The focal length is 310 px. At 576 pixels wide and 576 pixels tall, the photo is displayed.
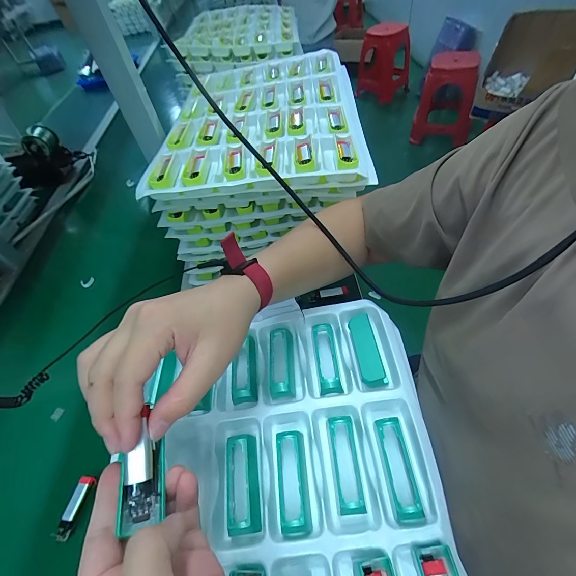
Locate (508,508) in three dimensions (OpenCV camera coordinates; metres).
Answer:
(0.163, 0.163, 0.232)

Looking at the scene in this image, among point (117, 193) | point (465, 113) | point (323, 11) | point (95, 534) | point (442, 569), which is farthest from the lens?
point (465, 113)

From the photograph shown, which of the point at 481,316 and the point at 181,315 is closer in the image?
the point at 181,315

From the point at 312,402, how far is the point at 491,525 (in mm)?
172

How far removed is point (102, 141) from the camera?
3.875 feet

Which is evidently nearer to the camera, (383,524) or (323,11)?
(383,524)

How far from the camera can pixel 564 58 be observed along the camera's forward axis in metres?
1.18

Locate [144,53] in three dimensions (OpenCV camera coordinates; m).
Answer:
(-0.908, -1.479, 1.981)

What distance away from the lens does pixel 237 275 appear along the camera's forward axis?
0.28 metres

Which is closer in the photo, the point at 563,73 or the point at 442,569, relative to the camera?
the point at 442,569

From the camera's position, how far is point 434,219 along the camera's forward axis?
1.008ft

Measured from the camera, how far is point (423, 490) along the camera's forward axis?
0.28 metres

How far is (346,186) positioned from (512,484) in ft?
1.18

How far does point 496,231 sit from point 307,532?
0.964 ft

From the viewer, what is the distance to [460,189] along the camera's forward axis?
28.3 centimetres

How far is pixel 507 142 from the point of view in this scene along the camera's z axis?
248mm

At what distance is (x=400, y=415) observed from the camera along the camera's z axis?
312 mm

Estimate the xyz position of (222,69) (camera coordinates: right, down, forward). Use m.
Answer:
(-0.155, -0.513, 0.738)

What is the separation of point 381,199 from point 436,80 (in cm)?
240.5

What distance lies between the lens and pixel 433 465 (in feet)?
0.93

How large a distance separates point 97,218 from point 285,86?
88.0 centimetres

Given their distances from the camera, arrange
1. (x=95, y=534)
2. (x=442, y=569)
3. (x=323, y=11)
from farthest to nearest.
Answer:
(x=323, y=11), (x=442, y=569), (x=95, y=534)
